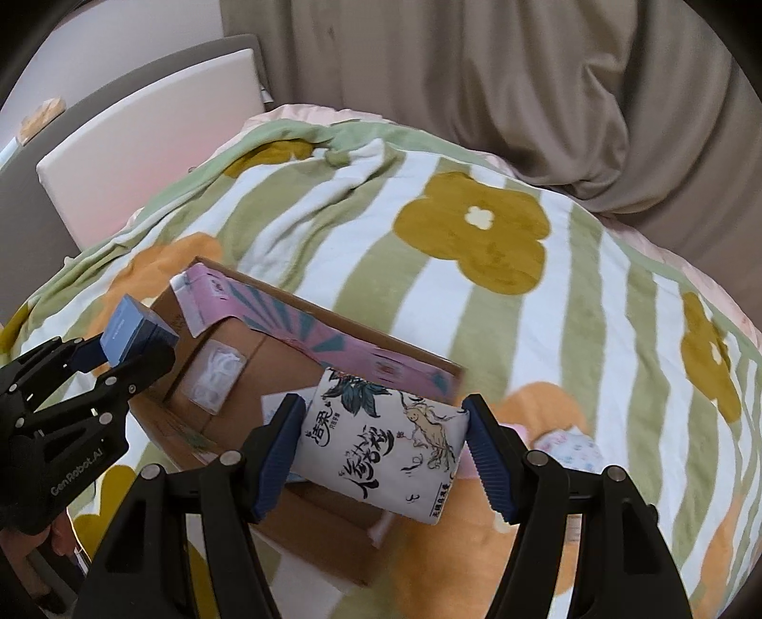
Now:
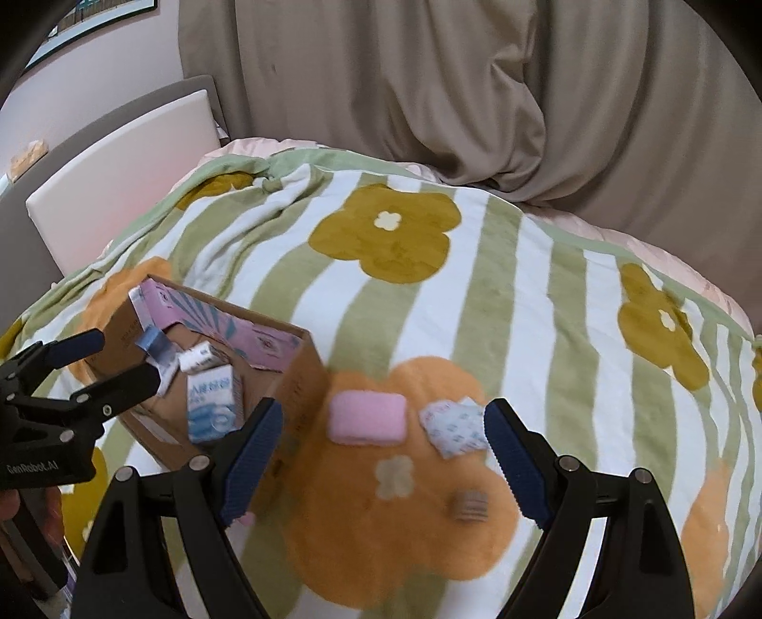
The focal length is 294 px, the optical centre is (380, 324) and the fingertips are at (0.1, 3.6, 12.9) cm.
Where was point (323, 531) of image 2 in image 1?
[439, 569]
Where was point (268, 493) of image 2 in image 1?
[371, 529]
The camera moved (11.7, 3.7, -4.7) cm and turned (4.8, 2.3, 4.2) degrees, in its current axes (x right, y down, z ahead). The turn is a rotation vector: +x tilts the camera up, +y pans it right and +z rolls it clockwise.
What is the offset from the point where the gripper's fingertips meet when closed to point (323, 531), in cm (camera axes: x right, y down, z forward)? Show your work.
In image 1: (439, 569)
Lens distortion: too large to triangulate
Depth by eye ≈ 22.5 cm
Right of the camera ≈ -5.5 cm
Down from the camera ≈ 19.6 cm
From the fingertips = (right, down, depth) − fingertips = (-5.5, 19.6, 22.5) − (0.1, 3.6, 12.9) = (-5.6, 16.0, 9.6) cm
Is that point where the fingertips would close? no
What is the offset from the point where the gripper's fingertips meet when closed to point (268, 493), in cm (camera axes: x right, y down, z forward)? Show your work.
In image 1: (371, 529)
Lens distortion: too large to triangulate
Depth by eye ≈ 23.1 cm
Right of the camera ≈ -10.7 cm
Down from the camera ≈ 16.0 cm
From the fingertips = (right, down, depth) − fingertips = (-10.7, 16.0, 23.1) − (0.1, 3.6, 12.9) = (-10.8, 12.4, 10.2) cm
Is that point where the fingertips would close? no
